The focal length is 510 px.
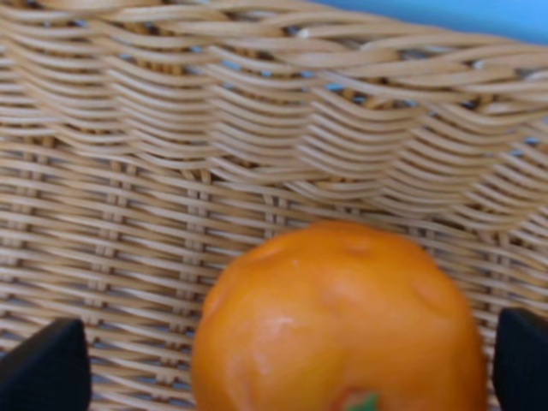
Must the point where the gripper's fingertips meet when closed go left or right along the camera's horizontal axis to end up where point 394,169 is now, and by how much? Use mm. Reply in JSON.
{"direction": "right", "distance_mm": 30}

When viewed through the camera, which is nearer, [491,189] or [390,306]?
[390,306]

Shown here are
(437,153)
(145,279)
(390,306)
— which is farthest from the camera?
(145,279)

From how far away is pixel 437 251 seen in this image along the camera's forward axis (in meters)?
0.168

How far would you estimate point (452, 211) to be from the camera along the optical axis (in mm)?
162

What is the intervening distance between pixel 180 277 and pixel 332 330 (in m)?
0.067

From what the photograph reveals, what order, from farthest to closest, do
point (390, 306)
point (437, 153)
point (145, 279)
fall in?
point (145, 279), point (437, 153), point (390, 306)

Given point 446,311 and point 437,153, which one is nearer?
point 446,311

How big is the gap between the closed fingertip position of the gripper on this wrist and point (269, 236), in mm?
48

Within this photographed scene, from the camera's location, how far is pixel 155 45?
11.6cm

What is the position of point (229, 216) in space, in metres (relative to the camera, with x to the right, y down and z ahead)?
(-0.013, 0.002, 0.161)

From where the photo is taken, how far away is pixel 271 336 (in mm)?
106

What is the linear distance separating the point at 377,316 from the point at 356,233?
0.022 metres

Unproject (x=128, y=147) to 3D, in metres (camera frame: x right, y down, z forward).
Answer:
(-0.043, -0.018, 0.154)

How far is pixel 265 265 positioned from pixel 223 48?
4.9 cm

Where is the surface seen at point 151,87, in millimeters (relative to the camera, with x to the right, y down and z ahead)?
(-30, -30, 128)

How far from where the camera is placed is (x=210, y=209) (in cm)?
16.0

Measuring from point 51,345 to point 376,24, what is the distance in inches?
3.63

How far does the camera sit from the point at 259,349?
107mm

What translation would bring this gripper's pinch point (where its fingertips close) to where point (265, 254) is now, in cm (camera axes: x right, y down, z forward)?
(-0.7, -2.0, 0.1)

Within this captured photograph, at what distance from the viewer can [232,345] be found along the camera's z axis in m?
0.110

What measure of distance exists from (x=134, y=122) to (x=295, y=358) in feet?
0.259

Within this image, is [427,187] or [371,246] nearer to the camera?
[371,246]

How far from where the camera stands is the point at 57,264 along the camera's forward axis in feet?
0.510

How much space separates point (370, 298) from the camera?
0.108 m

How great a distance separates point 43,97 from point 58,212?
36 mm
